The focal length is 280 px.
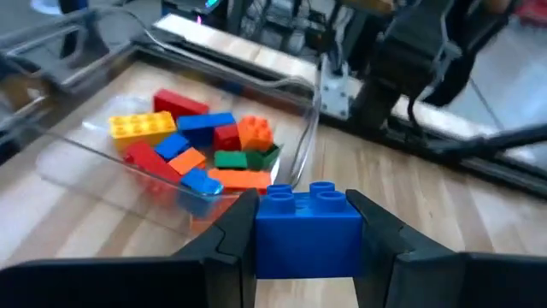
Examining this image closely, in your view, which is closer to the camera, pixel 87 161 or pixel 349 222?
pixel 349 222

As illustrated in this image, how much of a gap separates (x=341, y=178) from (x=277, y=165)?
9.1 cm

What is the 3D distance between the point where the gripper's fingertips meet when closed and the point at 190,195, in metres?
0.124

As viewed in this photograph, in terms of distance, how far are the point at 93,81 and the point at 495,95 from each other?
149.72 inches

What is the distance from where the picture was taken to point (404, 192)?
0.382 metres

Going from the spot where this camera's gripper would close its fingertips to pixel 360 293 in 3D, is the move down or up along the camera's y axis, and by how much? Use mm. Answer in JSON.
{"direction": "down", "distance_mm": 22}

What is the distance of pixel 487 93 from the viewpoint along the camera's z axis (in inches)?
117.12

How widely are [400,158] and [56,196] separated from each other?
0.436 m

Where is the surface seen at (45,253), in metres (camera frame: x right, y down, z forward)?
(-0.180, 0.076, 0.215)

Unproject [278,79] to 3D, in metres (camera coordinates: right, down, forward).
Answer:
(0.005, -0.131, 0.469)

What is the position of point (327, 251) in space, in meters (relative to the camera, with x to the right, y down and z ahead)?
(0.016, 0.028, 0.082)

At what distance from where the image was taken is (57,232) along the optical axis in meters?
0.227

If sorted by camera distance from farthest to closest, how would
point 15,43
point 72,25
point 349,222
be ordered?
point 72,25
point 15,43
point 349,222

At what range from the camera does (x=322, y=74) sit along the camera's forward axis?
0.506 meters

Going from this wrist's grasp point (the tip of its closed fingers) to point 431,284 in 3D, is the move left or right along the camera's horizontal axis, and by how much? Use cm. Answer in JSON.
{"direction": "right", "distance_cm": 1.9}

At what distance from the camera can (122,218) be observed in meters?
0.251

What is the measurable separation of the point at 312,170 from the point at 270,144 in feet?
0.256

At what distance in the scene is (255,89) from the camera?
0.426 metres

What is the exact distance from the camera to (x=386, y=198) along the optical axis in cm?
36.3

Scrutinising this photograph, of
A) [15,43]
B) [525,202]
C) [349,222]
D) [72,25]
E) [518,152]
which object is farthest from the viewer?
[518,152]

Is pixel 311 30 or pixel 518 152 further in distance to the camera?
pixel 311 30

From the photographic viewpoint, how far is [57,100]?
1.009 feet

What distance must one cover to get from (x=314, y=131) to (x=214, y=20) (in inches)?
55.76

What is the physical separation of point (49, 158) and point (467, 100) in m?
3.396

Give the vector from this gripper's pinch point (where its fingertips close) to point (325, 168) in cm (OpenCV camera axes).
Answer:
(5.7, -0.3, 26.3)

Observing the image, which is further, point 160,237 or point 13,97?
point 13,97

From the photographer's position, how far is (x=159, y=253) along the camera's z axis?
0.784 feet
